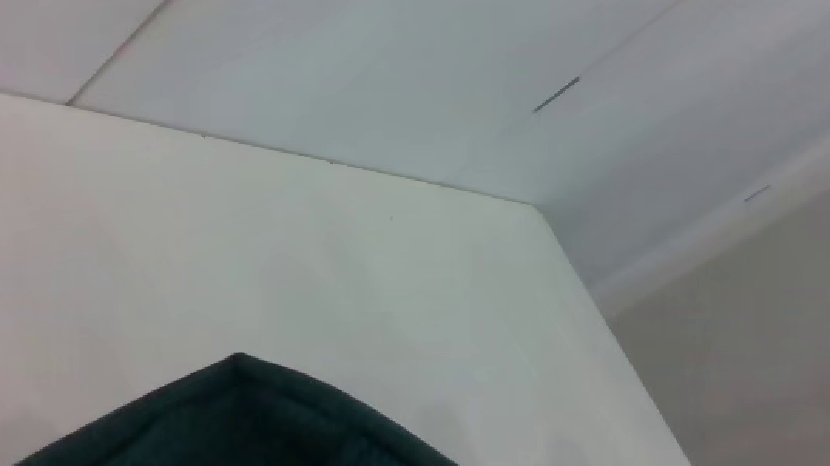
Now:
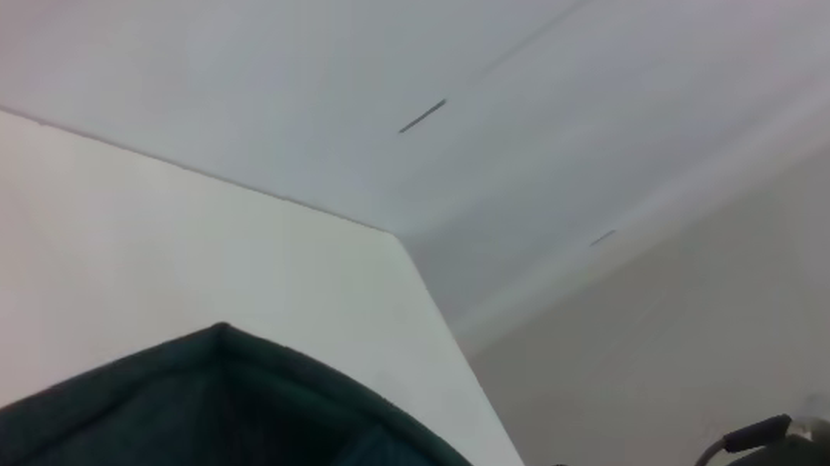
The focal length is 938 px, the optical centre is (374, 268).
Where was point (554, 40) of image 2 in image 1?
[690, 13]
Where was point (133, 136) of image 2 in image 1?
[281, 138]
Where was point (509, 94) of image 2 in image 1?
[645, 67]
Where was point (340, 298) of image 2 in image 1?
[478, 275]
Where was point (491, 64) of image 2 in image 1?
[624, 41]
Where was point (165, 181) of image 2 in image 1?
[311, 176]
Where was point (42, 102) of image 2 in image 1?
[201, 117]
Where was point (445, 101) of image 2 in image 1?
[578, 79]
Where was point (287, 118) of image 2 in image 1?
[422, 109]
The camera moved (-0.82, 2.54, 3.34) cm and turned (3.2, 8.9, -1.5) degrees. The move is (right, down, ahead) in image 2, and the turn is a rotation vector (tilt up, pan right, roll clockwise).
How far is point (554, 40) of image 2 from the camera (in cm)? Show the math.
In image 1: (690, 13)
Lens distortion: small
Corrected for the turn = (690, 13) rotated by (-3.2, -8.9, 1.5) degrees = (537, 83)
Parallax in y = 83 - 40 = 43 px
Pixels from centre = 83 - 268 = -185 px
Depth = (focal length · move down - pixels from centre · move ahead) / parallax = (938 · 2.54 - (-185) · 3.34) / 43 = (2382.52 - (-617.9)) / 43 = 3000.42 / 43 = 69.8 cm
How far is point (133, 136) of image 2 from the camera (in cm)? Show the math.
In image 1: (281, 138)
Lens distortion: small
Corrected for the turn = (281, 138) rotated by (-3.2, -8.9, 1.5) degrees = (134, 184)
Parallax in y = 184 - 136 = 48 px
Pixels from centre = 184 - 268 = -84 px
Depth = (focal length · move down - pixels from centre · move ahead) / parallax = (938 · 2.54 - (-84) · 3.34) / 48 = (2382.52 - (-280.56)) / 48 = 2663.08 / 48 = 55.5 cm
